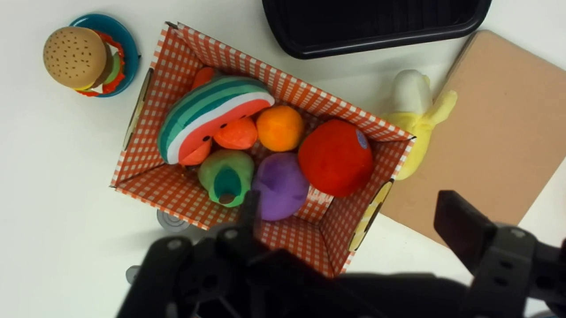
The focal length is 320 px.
Q: Can you see whether the surface at (329, 143) or the surface at (281, 226) is farther from the camera?
1) the surface at (281, 226)
2) the surface at (329, 143)
A: 1)
Q: Looking at this photo, what's the depth of the surface at (181, 213)?
1) 65.3 centimetres
2) 33.5 centimetres
A: 2)
Q: What's the distance to the surface at (61, 20) from the camera position?
1) 40.1 centimetres
2) 25.5 centimetres
3) 63.0 centimetres
4) 98.9 centimetres
A: 1)
Q: I need to know: is the surface at (534, 289) nearer the camera than the surface at (148, 29) is?
1) No
2) Yes
A: 2)
Q: Would you say the surface at (67, 236) lies more than 70 centimetres from where the camera is?
1) Yes
2) No
A: 2)
